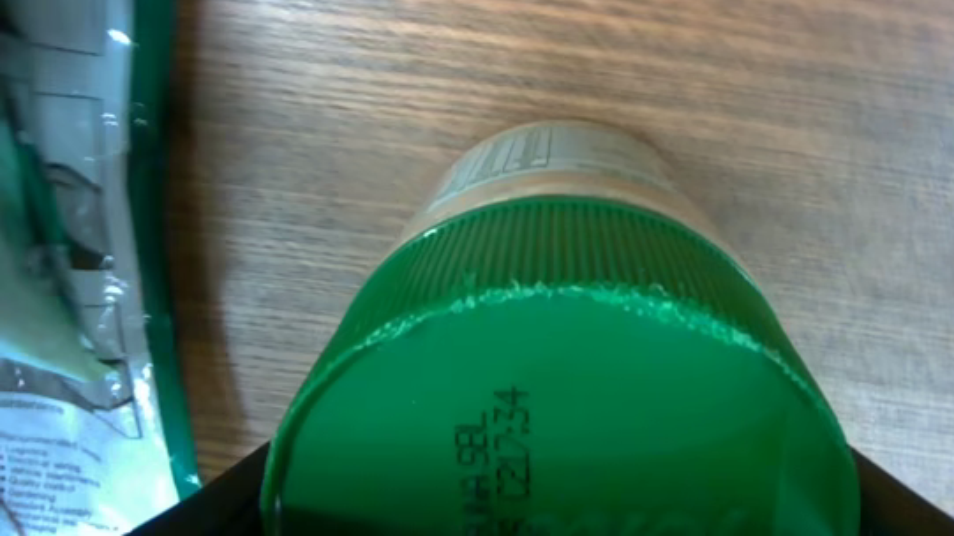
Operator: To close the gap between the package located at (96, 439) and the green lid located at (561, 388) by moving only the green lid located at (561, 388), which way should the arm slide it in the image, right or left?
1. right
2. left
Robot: 2.
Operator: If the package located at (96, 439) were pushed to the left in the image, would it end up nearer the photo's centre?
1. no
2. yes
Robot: 1.
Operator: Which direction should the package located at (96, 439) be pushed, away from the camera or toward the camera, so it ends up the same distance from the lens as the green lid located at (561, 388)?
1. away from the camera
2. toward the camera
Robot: 2.
